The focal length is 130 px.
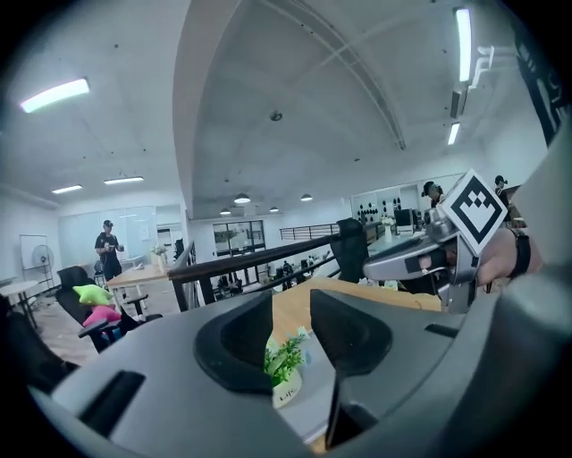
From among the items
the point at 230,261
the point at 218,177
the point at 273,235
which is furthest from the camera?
the point at 273,235

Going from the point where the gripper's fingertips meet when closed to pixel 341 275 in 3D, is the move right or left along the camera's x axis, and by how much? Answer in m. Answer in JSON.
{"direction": "right", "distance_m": 0.478}

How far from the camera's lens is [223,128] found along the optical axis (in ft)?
8.469

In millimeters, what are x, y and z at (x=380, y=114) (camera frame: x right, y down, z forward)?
(2283, -2769, 2384)

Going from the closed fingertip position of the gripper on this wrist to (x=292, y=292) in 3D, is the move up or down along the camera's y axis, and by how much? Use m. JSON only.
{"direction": "down", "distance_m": 0.363}

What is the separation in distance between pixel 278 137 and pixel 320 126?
1154mm

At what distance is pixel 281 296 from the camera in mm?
758

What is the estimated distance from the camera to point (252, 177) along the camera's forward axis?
562.1 centimetres

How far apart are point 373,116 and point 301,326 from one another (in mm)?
4280

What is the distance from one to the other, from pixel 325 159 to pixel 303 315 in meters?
5.474

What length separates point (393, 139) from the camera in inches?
133.31

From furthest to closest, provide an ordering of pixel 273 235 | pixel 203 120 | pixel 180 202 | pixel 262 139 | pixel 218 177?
pixel 273 235
pixel 218 177
pixel 180 202
pixel 262 139
pixel 203 120

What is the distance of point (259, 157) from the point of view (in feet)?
13.849

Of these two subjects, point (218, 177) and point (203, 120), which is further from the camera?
point (218, 177)

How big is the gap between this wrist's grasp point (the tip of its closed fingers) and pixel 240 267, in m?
0.730

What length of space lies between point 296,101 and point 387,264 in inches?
128.27

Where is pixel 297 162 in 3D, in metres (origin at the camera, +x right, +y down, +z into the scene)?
(0.343, -2.456, 4.885)

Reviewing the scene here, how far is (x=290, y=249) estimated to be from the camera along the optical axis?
3.259ft

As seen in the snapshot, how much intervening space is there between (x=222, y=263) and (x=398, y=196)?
305.36 inches

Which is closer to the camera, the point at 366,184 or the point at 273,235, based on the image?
the point at 366,184

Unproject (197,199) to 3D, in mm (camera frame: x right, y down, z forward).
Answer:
(-4505, -1309, 5887)

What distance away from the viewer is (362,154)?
14.762 ft

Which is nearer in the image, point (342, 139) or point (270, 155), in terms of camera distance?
point (342, 139)

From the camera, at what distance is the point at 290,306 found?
0.642 metres

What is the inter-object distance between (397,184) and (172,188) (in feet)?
27.581

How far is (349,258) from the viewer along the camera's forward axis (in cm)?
117.6

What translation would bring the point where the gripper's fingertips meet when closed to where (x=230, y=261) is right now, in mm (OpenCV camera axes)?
(-336, 146, 606)
